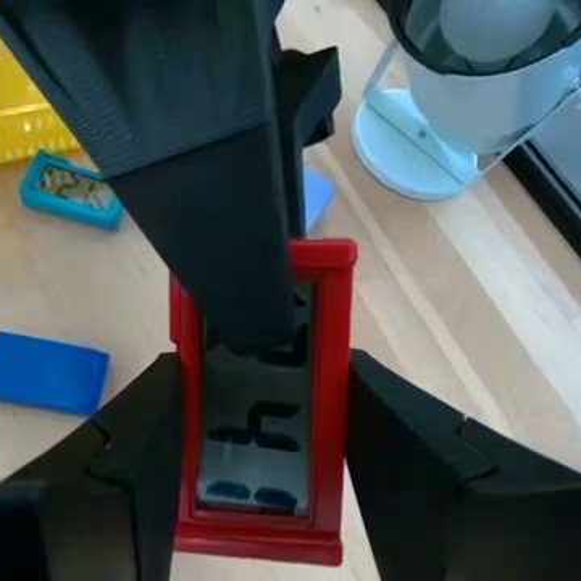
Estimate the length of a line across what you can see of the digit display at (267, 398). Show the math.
Actual size: about 2.0 cm
Opposite edges: (202, 396), (310, 400)
Size in pixels = sqrt((310 - 202)^2 + (400 - 396)^2) = 108 px
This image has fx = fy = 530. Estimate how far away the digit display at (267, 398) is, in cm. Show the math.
Distance = focal length * actual size / size in pixels = 530 * 2.0 / 108 = 9.8 cm
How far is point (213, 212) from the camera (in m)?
0.079
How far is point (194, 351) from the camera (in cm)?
9.6
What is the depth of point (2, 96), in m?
0.364
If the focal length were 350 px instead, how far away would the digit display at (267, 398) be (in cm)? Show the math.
Distance = focal length * actual size / size in pixels = 350 * 2.0 / 108 = 6.5 cm
